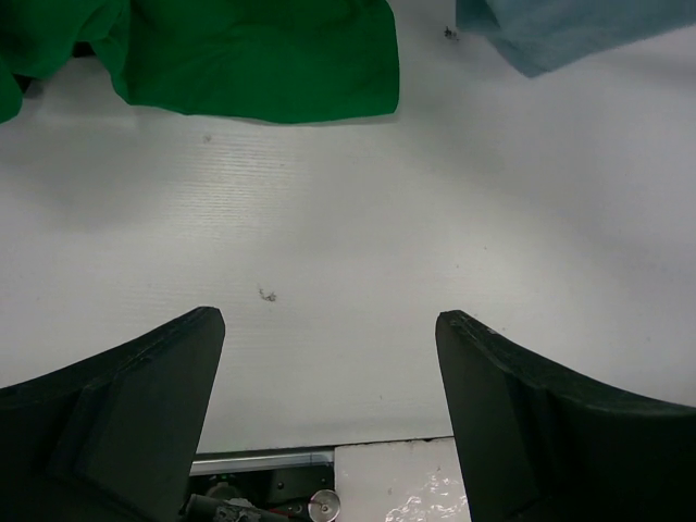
Tell me how far into the scene point <246, 450> sits, measured from the camera. In centimeters, please.
=> 38.2 cm
Compute the depth of point <390, 88> in camera coordinates. In centimeters, please.
=> 43.0 cm
From the camera's viewpoint, is point <546, 380> closer in than point <237, 469>? Answer yes or no.
=> yes
depth of point <99, 23>
In centimeters, please.
=> 26.9 cm
What's the camera depth reading for point <563, 159>? In centimeters, please.
=> 48.5 cm
How far off is point <377, 111> from whoever took this picture? In centimeters, please.
=> 43.1 cm
